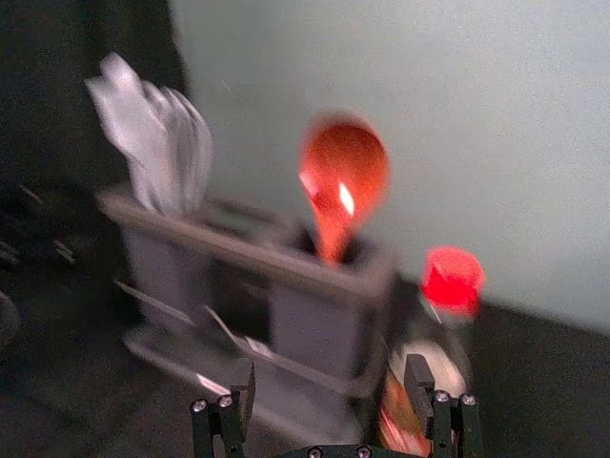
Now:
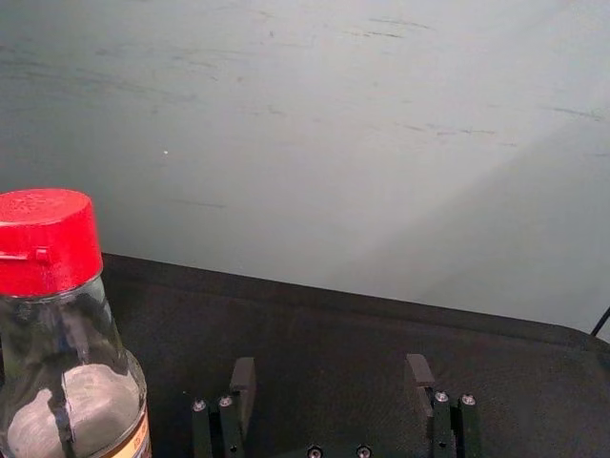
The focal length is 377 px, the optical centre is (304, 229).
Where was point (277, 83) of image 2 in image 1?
[465, 112]
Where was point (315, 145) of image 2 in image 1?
[494, 168]
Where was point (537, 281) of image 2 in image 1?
out of view
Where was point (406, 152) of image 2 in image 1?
[594, 178]
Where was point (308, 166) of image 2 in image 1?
[485, 186]
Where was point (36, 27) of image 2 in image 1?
[267, 71]
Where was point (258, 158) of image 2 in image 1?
[437, 177]
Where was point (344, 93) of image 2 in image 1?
[532, 122]
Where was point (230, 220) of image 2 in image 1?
[403, 229]
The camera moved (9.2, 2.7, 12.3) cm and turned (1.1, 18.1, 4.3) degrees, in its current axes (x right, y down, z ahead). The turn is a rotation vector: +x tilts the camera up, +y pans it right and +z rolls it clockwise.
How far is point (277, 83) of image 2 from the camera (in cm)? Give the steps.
Same point in image 1: (465, 112)
Lens distortion: small
With the camera's turn undone = (465, 112) rotated by (-1.1, -18.1, -4.3) degrees = (329, 122)
Shift in x = 329 - 277 = 52 px
Pixels from centre = 329 - 304 = 25 px
Depth = (focal length * move right - pixels from centre * move ahead) / shift = (377 * 9.2 - 25 * 12.3) / 52 = (3468.4 - 307.5) / 52 = 3160.9 / 52 = 60.8 cm
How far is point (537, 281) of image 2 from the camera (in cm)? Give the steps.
Same point in image 1: out of view, so can't triangulate
Estimated depth ~ 68.1 cm
